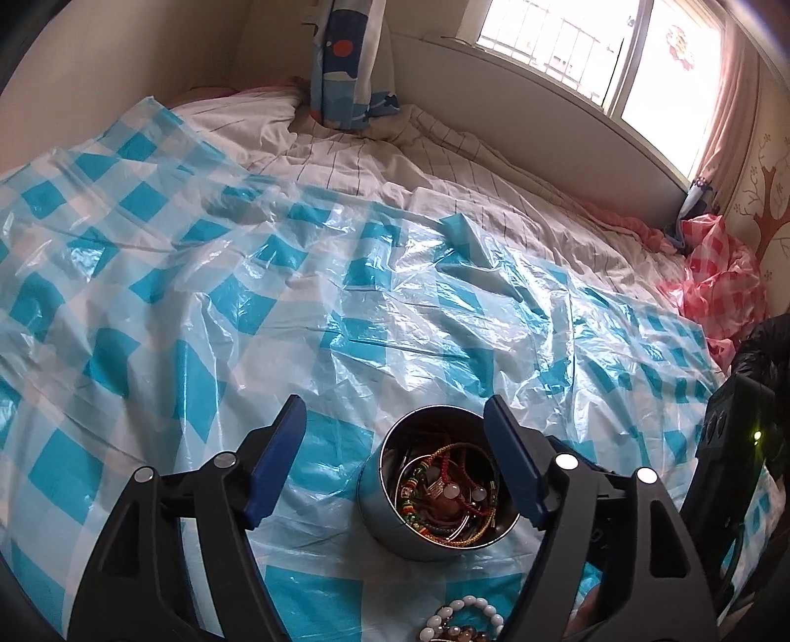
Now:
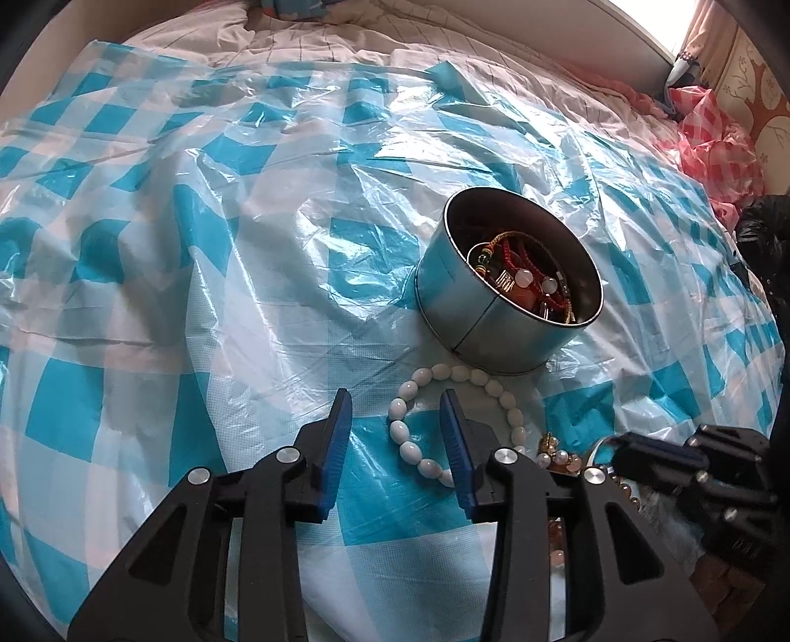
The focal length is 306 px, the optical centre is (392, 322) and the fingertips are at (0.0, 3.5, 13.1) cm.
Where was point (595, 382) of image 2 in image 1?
[504, 573]
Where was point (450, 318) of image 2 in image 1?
[375, 516]
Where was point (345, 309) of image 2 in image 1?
[294, 492]
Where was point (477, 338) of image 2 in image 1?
[391, 538]
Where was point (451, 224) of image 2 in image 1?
[395, 442]
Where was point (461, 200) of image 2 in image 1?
[410, 420]
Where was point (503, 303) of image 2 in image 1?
[409, 530]
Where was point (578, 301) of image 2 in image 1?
[506, 508]
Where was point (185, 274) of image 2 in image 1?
[177, 430]
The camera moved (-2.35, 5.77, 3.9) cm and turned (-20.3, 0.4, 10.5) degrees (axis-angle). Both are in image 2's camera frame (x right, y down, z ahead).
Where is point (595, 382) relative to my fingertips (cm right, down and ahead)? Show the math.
Match in image 1: (504, 573)
Lens distortion: too large to triangulate
Depth ~ 15.6 cm
Right of the camera ~ 12.5 cm
Down from the camera ~ 3.7 cm
From the fingertips = (right, down, depth) - fingertips = (12.5, 3.7, 15.6) - (0.0, 3.5, 13.1) = (12.5, 0.2, 2.5) cm
Would the fingertips close on that exact spot? no
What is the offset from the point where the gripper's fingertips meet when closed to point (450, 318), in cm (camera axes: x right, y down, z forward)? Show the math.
Match in image 1: (375, 516)
Lens distortion: too large to triangulate
Depth ~ 14.3 cm
Right of the camera = (x - centre x) * depth / focal length = (450 - 392) * 14.3 / 306 = 2.7 cm
Down from the camera = (y - centre y) * depth / focal length = (318 - 322) * 14.3 / 306 = -0.2 cm
From the fingertips = (right, down, depth) - fingertips = (2.7, -0.2, 14.3) - (0.0, 3.5, 13.1) = (2.7, -3.7, 1.2) cm
Would the fingertips close on that exact spot? no
